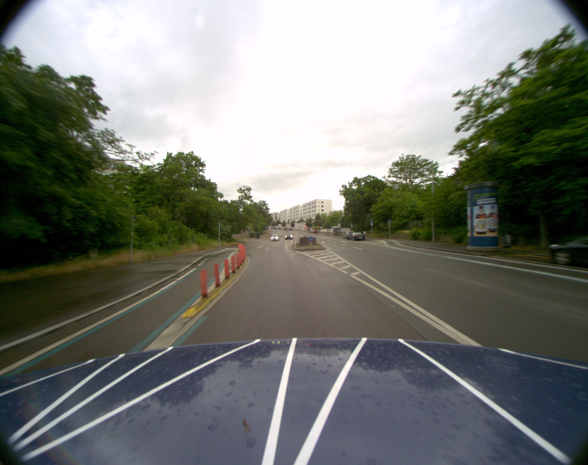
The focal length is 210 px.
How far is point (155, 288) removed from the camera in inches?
261

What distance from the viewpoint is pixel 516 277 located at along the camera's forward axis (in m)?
6.94

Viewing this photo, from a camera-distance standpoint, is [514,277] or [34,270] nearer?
[514,277]

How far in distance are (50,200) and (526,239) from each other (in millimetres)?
24675

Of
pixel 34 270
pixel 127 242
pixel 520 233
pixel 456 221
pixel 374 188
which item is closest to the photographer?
pixel 34 270

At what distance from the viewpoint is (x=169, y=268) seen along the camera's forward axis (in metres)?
10.3

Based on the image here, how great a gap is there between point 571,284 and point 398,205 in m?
29.7

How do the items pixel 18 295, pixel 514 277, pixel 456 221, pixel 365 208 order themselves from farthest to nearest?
pixel 365 208, pixel 456 221, pixel 514 277, pixel 18 295

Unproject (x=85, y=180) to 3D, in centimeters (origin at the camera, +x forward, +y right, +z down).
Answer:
(670, -681, -175)

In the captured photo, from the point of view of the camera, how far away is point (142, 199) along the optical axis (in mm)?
28456

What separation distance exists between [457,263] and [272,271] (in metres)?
8.87

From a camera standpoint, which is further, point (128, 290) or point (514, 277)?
point (514, 277)

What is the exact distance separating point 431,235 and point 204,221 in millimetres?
28777

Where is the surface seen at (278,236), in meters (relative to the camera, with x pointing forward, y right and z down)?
(49.07, -3.91, 0.44)

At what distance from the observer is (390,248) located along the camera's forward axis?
18696 millimetres

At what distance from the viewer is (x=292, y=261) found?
12.1 metres

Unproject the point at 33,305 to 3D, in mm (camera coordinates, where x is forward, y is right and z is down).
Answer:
(5045, -6408, 1723)

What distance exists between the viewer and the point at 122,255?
1196 cm

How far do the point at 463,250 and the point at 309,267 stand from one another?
11.9 metres

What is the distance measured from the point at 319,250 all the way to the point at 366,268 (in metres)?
9.24

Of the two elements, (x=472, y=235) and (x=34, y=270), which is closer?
(x=34, y=270)

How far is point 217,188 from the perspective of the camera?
36049 millimetres

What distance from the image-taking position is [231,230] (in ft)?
115
